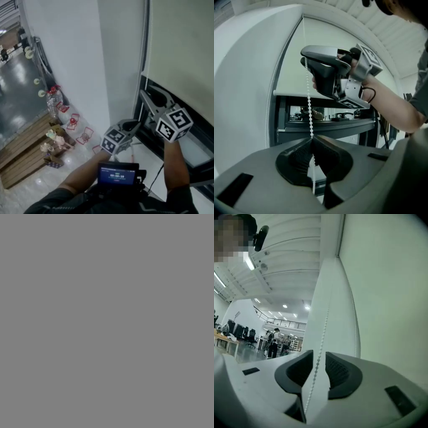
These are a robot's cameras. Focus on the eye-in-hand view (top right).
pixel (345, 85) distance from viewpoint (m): 0.113
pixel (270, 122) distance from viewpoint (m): 0.209
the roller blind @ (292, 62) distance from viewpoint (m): 0.242
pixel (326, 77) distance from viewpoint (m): 0.144
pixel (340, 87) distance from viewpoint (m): 0.116
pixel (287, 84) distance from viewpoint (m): 0.225
